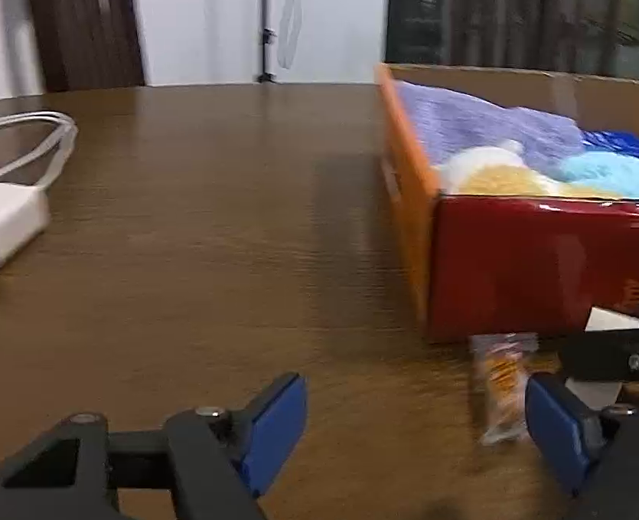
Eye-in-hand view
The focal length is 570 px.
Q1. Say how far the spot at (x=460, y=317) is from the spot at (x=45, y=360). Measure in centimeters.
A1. Approximately 18.3 centimeters.

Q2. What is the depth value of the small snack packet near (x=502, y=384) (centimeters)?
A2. The camera is 20.1 centimeters from the small snack packet near (x=502, y=384).

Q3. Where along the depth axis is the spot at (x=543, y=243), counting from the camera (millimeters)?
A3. It's roughly 210 millimeters from the lens.

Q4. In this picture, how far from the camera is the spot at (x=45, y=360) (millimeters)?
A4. Around 234 millimeters.

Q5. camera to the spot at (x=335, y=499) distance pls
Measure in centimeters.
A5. I'd estimate 17.6 centimeters.

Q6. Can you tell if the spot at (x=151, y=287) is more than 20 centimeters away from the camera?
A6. Yes

